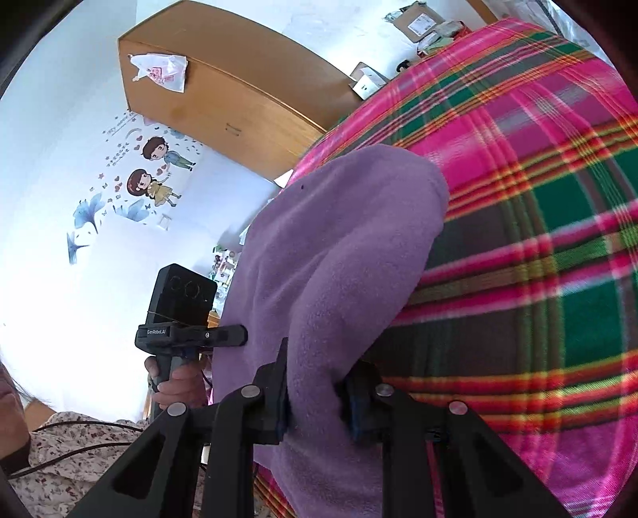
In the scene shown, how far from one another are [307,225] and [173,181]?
71.66 inches

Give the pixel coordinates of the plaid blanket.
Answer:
(538, 238)

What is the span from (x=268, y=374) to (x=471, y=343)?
3.89 inches

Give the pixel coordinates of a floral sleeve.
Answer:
(71, 458)

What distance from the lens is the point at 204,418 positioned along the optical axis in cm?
6.9

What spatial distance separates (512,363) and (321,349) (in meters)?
0.089

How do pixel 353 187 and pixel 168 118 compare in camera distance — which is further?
pixel 168 118

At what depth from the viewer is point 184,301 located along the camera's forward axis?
0.262 meters

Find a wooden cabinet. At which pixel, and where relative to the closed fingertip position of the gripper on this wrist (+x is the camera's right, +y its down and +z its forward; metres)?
(223, 99), offset (-0.508, -1.024, 0.875)

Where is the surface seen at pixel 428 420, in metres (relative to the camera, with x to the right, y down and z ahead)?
(0.038, 0.048, 0.066)

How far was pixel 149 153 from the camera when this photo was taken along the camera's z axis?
133.6 cm

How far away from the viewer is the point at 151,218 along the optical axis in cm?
140.4

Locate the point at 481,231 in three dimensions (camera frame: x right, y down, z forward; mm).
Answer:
(101, -29, 123)

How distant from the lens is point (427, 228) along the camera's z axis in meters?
0.087

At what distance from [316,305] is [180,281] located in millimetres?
236

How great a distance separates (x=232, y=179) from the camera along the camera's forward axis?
169.1 cm

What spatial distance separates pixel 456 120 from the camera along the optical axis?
17.3 cm

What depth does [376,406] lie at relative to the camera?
0.074 meters

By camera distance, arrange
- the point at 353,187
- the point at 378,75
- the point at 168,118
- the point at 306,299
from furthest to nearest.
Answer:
the point at 168,118
the point at 378,75
the point at 353,187
the point at 306,299

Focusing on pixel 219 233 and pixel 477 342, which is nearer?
pixel 477 342
